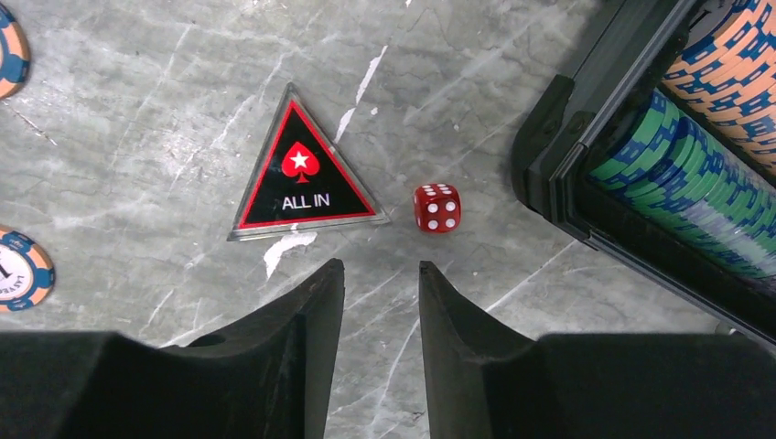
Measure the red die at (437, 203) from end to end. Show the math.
True size ≈ 2.1 cm
Edge pixels: (437, 184), (437, 232)
Apparent size = 232 - 184 = 48 px
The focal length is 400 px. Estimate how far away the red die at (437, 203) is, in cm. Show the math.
Depth = focal length × true size / apparent size = 400 × 2.1 / 48 = 17.5 cm
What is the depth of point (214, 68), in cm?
15.0
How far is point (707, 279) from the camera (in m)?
0.18
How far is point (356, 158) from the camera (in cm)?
17.2
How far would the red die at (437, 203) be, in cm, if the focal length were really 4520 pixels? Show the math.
Depth = focal length × true size / apparent size = 4520 × 2.1 / 48 = 197.8 cm
